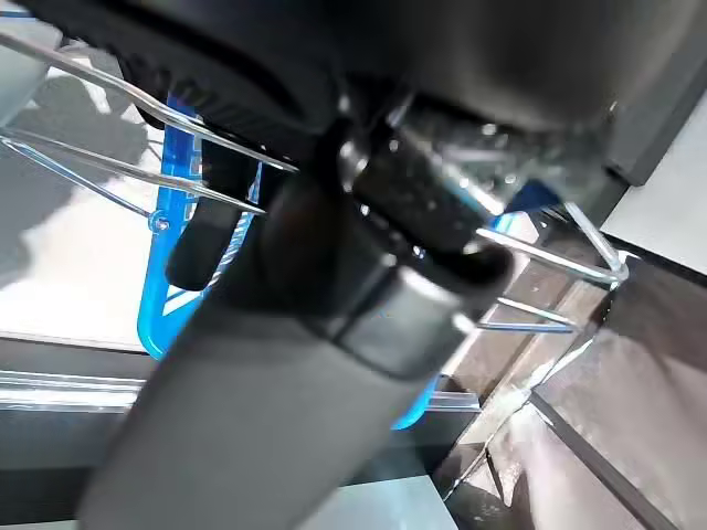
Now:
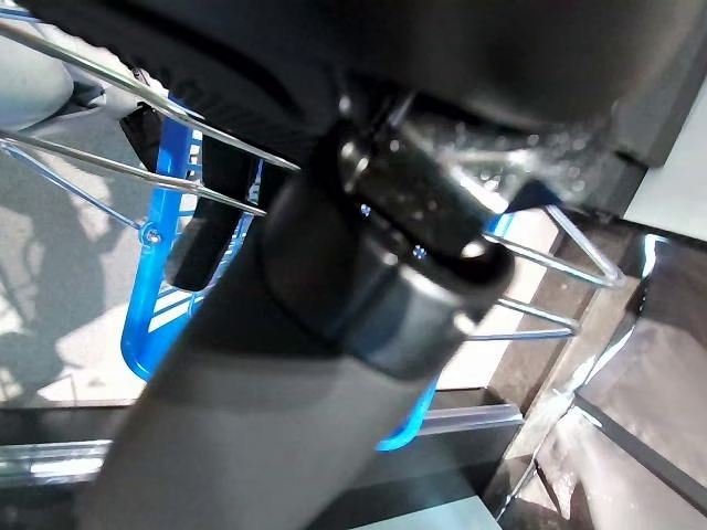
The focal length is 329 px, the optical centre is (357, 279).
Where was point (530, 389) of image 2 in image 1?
[491, 381]
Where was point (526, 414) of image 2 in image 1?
[483, 404]
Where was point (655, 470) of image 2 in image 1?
[594, 468]
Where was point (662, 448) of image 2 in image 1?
[603, 449]
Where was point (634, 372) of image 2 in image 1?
[589, 377]
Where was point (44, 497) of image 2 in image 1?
out of view
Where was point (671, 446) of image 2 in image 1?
[611, 447]
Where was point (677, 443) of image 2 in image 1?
[618, 445]
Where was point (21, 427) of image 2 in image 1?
out of view
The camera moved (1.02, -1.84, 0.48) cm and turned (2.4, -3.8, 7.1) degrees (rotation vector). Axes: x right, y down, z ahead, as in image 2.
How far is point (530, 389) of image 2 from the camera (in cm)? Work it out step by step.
In image 1: (491, 381)
Lens distortion: small
With the camera's turn undone = (491, 381) rotated by (-2.4, 3.8, -7.1) degrees = (532, 380)
Parallax in y = 380 − 389 = -9 px, too small to triangulate
Depth by eye ≈ 86.8 cm
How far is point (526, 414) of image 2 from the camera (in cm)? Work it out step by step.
In image 1: (483, 404)
Lens distortion: small
With the camera's turn undone = (483, 404) rotated by (-2.4, 3.8, -7.1) degrees = (527, 405)
Parallax in y = 405 − 414 = -9 px, too small to triangulate
Depth by eye ≈ 86.8 cm
